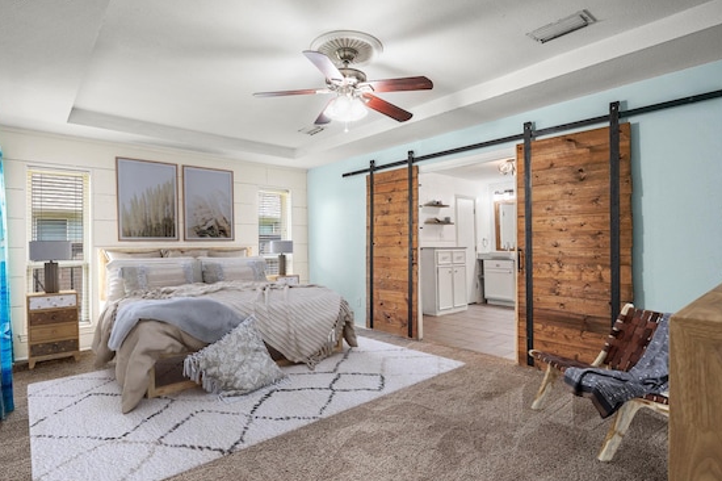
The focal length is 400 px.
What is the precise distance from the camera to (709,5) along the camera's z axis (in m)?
2.66

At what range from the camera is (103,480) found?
6.59 ft

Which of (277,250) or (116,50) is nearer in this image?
(116,50)

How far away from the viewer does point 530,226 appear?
160 inches

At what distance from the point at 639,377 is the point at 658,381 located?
10 cm

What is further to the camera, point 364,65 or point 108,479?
point 364,65

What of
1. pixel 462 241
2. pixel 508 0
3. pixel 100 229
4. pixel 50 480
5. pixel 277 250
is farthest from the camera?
pixel 462 241

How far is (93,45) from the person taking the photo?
2756 millimetres

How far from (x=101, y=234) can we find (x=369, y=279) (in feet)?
11.5

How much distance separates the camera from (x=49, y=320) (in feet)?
13.5

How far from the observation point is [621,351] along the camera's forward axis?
2.88 m

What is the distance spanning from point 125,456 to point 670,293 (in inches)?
159

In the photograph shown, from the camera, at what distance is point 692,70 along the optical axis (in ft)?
10.6

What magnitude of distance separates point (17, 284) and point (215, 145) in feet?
9.08

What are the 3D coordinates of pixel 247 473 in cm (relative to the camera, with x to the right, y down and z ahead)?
(-60, 123, 207)

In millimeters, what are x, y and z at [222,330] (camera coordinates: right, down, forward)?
(-1172, 763, 3355)

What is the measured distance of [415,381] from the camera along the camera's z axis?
3513mm

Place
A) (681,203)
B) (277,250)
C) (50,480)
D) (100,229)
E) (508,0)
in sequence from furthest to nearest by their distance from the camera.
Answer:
(277,250)
(100,229)
(681,203)
(508,0)
(50,480)

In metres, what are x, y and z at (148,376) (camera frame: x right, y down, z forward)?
(-1.65, 1.06, 3.06)

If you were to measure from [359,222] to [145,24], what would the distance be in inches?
150

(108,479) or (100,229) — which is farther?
(100,229)

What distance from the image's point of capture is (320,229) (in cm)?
673

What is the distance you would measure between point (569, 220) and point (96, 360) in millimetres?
4576
